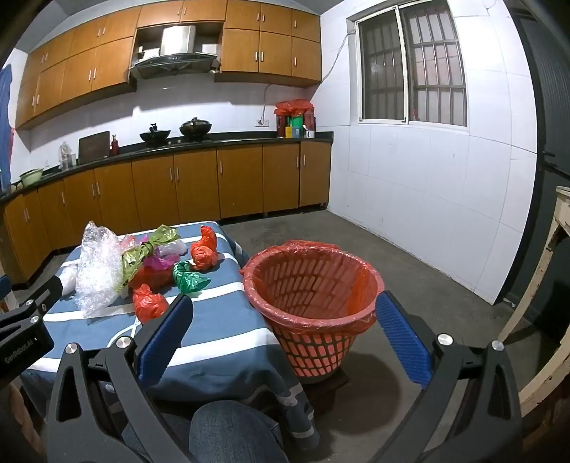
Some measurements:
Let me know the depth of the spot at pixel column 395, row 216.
The camera is 1.586 metres from the spot at pixel column 395, row 216.
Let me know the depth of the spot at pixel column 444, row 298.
The camera is 0.997 metres from the spot at pixel column 444, row 298.
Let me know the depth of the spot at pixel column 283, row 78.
The camera is 1.974 metres from the spot at pixel column 283, row 78.
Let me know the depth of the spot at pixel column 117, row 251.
The camera is 0.334 metres from the spot at pixel column 117, row 251.
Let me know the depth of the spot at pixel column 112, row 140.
The camera is 1.631 metres from the spot at pixel column 112, row 140.
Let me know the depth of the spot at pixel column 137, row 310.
The camera is 0.281 metres from the spot at pixel column 137, row 310.
